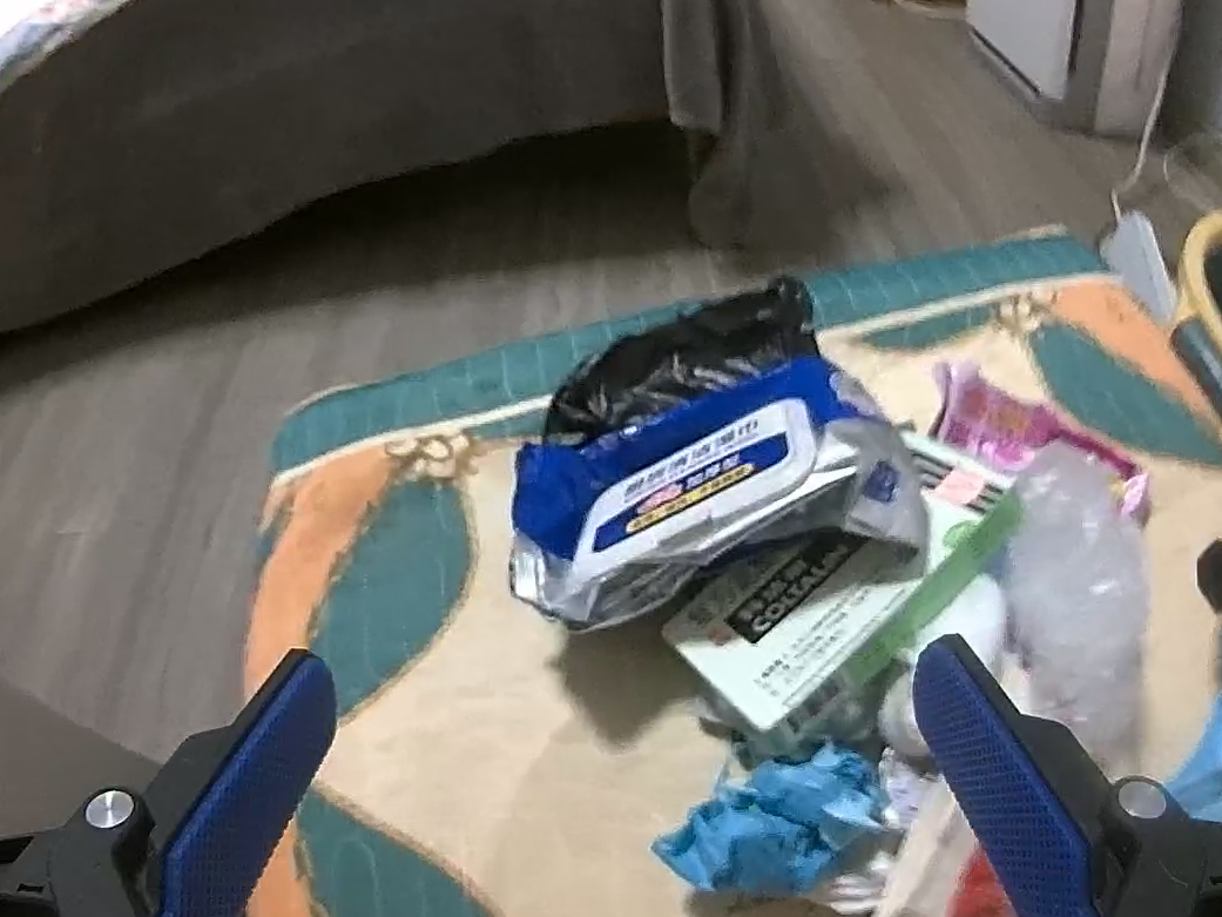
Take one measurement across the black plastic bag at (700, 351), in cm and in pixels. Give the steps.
Actual size ≈ 12.5 cm
Edges: (547, 411), (812, 309)
Apparent size = sqrt((812 - 547)^2 + (411 - 309)^2) = 284 px
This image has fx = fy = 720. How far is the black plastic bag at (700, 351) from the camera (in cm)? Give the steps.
Distance from the camera = focal length * actual size / apparent size = 720 * 12.5 / 284 = 31.7 cm
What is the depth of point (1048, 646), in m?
0.189
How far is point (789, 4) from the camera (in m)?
1.362
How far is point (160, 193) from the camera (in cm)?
78.4
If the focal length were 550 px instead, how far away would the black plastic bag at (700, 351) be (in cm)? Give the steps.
Distance from the camera = focal length * actual size / apparent size = 550 * 12.5 / 284 = 24.2 cm
